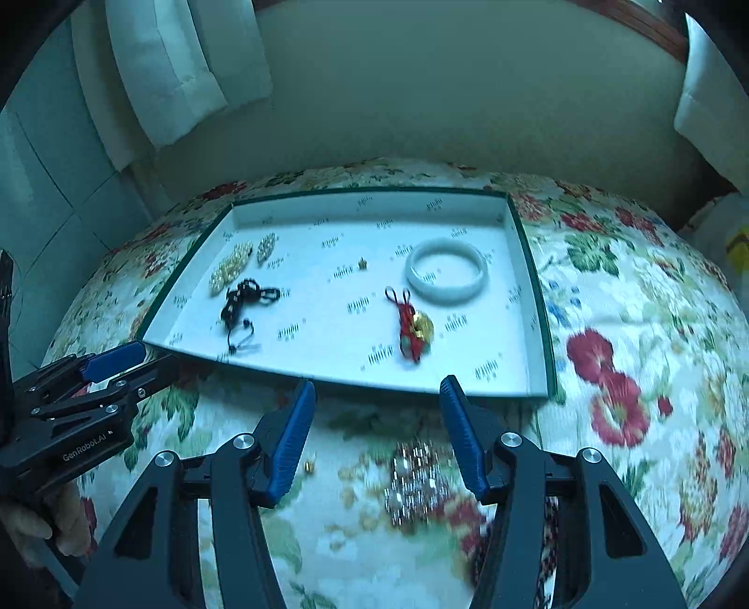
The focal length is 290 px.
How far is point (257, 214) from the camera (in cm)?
32.2
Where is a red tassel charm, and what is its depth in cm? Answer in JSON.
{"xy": [417, 330], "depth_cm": 19.6}
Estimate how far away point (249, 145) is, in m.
0.471
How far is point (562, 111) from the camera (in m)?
0.327
